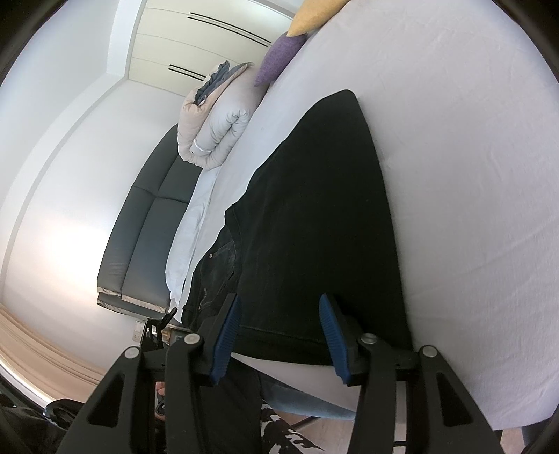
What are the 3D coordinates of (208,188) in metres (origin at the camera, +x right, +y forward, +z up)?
(-0.513, 1.451, 0.375)

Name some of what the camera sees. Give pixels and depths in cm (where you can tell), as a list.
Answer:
- dark sofa (147,227): 152.8 cm
- pants (321,210)

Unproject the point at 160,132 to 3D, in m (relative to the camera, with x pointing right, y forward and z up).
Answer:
(-1.388, 1.994, 1.258)

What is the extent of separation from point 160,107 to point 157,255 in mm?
1988

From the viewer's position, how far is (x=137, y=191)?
5.073ft

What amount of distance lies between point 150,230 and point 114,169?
93.8 cm

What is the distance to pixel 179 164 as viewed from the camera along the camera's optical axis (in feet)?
5.787

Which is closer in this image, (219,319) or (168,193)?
(219,319)

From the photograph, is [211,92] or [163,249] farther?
[163,249]

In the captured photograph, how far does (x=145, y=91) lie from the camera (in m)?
1.998

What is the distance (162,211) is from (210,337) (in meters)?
1.825

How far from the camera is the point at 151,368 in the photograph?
6.5 cm

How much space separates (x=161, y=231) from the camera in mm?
1576

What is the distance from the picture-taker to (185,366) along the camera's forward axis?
62 millimetres

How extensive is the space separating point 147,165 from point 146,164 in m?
0.011

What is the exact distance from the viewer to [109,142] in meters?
1.663

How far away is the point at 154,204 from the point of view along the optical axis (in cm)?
159.2

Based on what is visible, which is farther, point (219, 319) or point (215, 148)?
point (215, 148)
